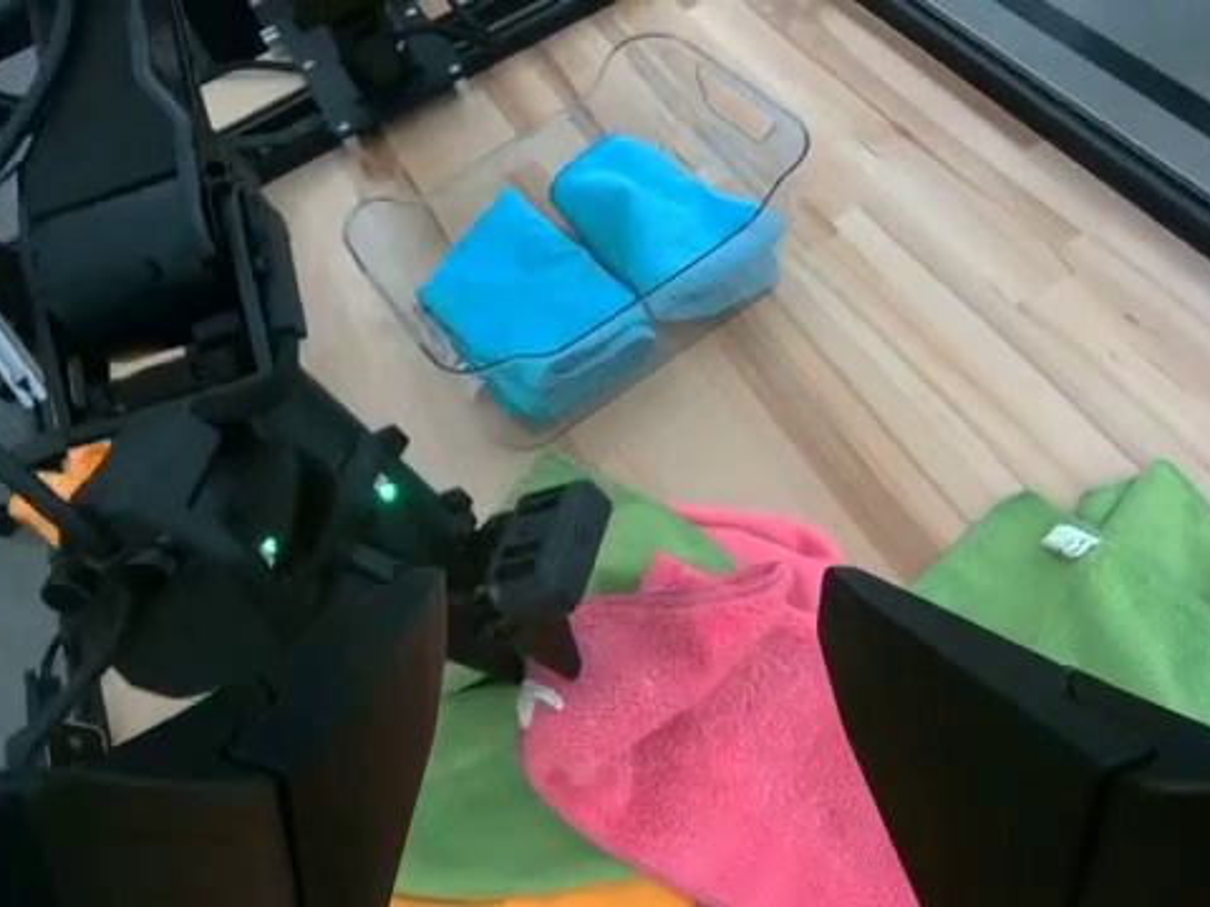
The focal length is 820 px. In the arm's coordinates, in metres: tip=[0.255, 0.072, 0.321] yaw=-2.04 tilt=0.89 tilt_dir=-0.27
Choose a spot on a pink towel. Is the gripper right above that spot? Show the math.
Pink towel: pixel (689, 759)
Where the gripper would land: (748, 821)
Offset right in the image ≈ -0.025 m
Offset up in the image ≈ 0.027 m
Image right, in the arm's axes = (cos(yaw), sin(yaw)) = (cos(-2.04), sin(-2.04)) = (-0.452, -0.892)
Image up, in the arm's axes = (-sin(yaw), cos(yaw)) = (0.892, -0.452)
Move = offset right × image right + offset up × image up = -0.025 × (-0.452, -0.892) + 0.027 × (0.892, -0.452) = (0.035, 0.010) m
New position = tip + move = (0.255, 0.072) + (0.035, 0.010) = (0.290, 0.082) m
Distance to move = √(0.035² + 0.010²) = 0.036 m
Lined up (within 0.02 m)? 0.036 ≥ 0.02, so no
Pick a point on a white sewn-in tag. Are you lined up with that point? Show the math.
White sewn-in tag: pixel (1065, 540)
Where the gripper would land: (748, 821)
Offset right in the image ≈ 0.172 m
Offset up in the image ≈ 0.130 m
Image right, in the arm's axes = (cos(yaw), sin(yaw)) = (cos(-2.04), sin(-2.04)) = (-0.452, -0.892)
Image up, in the arm's axes = (-sin(yaw), cos(yaw)) = (0.892, -0.452)
Move = offset right × image right + offset up × image up = 0.172 × (-0.452, -0.892) + 0.130 × (0.892, -0.452) = (0.038, -0.212) m
New position = tip + move = (0.255, 0.072) + (0.038, -0.212) = (0.293, -0.140) m
Distance to move = √(0.038² + (-0.212)²) = 0.215 m
Lined up (within 0.02 m)? 0.215 ≥ 0.02, so no
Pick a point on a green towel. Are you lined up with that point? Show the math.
Green towel: pixel (492, 847)
Where the gripper would land: (748, 821)
Offset right in the image ≈ -0.125 m
Offset up in the image ≈ -0.010 m
Image right, in the arm's axes = (cos(yaw), sin(yaw)) = (cos(-2.04), sin(-2.04)) = (-0.452, -0.892)
Image up, in the arm's axes = (-sin(yaw), cos(yaw)) = (0.892, -0.452)
Move = offset right × image right + offset up × image up = -0.125 × (-0.452, -0.892) + (-0.010) × (0.892, -0.452) = (0.048, 0.116) m
New position = tip + move = (0.255, 0.072) + (0.048, 0.116) = (0.303, 0.188) m
Distance to move = √(0.048² + 0.116²) = 0.126 m
Lined up (within 0.02 m)? 0.126 ≥ 0.02, so no
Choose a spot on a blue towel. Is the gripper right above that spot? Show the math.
Blue towel: pixel (661, 225)
Where the gripper would land: (748, 821)
Offset right in the image ≈ -0.018 m
Offset up in the image ≈ 0.344 m
Image right, in the arm's axes = (cos(yaw), sin(yaw)) = (cos(-2.04), sin(-2.04)) = (-0.452, -0.892)
Image up, in the arm's axes = (-sin(yaw), cos(yaw)) = (0.892, -0.452)
Move = offset right × image right + offset up × image up = -0.018 × (-0.452, -0.892) + 0.344 × (0.892, -0.452) = (0.315, -0.139) m
New position = tip + move = (0.255, 0.072) + (0.315, -0.139) = (0.570, -0.067) m
Distance to move = √(0.315² + (-0.139)²) = 0.344 m
Lined up (within 0.02 m)? 0.344 ≥ 0.02, so no
